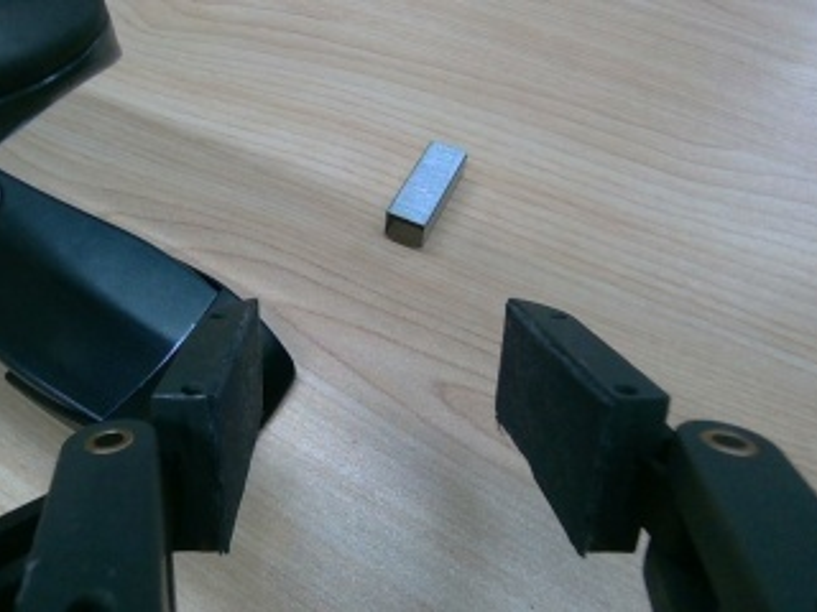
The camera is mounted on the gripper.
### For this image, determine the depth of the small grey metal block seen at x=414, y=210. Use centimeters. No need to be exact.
Depth: 16 centimeters.

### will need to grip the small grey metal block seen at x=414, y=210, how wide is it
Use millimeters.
I'd say 13 millimeters.

